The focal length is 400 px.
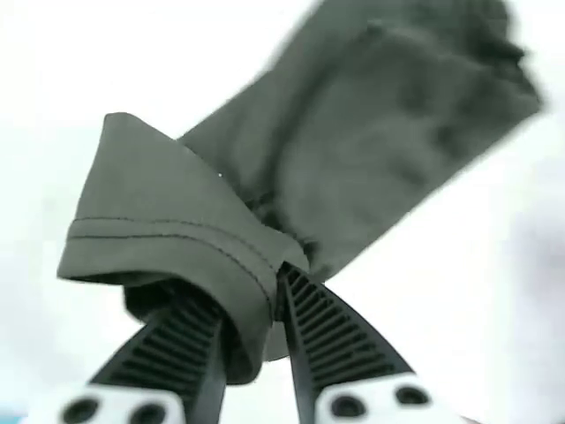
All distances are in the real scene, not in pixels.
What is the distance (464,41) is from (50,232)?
0.272 meters

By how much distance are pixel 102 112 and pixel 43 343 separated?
173mm

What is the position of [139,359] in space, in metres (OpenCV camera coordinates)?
(-0.030, 0.031, 0.085)

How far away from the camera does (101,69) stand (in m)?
0.232

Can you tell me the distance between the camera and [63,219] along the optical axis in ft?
0.854

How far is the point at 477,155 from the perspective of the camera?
0.719 feet

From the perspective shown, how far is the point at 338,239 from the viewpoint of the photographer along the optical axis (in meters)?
0.227

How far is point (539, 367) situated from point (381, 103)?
0.195m

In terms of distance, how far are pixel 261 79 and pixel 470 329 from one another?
0.648 feet

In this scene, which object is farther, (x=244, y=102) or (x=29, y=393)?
(x=29, y=393)

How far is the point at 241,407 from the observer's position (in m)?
0.284

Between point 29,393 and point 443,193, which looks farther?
point 29,393

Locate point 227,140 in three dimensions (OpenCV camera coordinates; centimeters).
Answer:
(-3.1, -4.1, 22.6)

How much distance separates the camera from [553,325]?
244 mm

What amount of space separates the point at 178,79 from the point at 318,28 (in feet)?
0.271

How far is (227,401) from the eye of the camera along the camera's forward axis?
283 millimetres

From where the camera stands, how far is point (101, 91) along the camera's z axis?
0.235m

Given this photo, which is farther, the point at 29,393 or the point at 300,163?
the point at 29,393

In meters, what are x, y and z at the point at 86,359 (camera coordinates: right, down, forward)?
(-0.141, 0.105, 0.287)

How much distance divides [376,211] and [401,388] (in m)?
0.159

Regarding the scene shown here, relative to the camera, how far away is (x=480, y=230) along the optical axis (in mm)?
233
